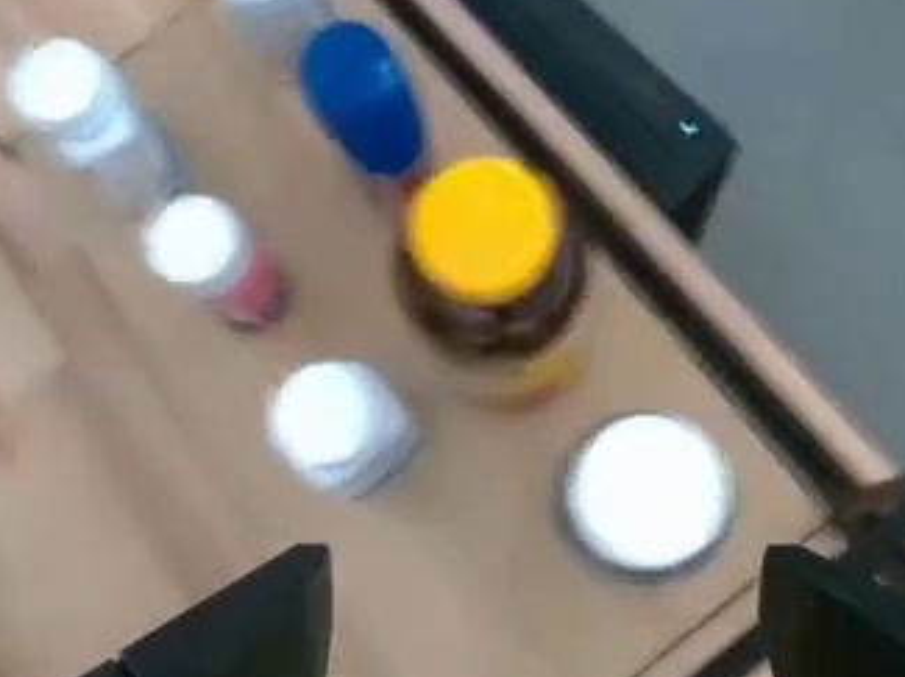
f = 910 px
[request] If the robot must leave behind whichever item appears nearer the top of the photo, which of the yellow-capped bottle at column 494, row 279 or the white cap at column 650, row 475 does it take?
1) the white cap
2) the yellow-capped bottle
[reply] 1
[request] A tool is carried from the white-capped bottle at column 73, row 101 straight over to the yellow-capped bottle at column 494, row 279. Does it head left or right in the picture?
1) right
2) left
[reply] 1
[request] Scanning the image like a line of Arabic text, which would you come to first, the white-capped bottle at column 73, row 101 or the yellow-capped bottle at column 494, row 279?
1) the yellow-capped bottle
2) the white-capped bottle
[reply] 1
[request] Which of the white cap at column 650, row 475 or the white-capped bottle at column 73, row 101 survives longer if the picture is cropped upward from its bottom?
1) the white-capped bottle
2) the white cap
[reply] 1
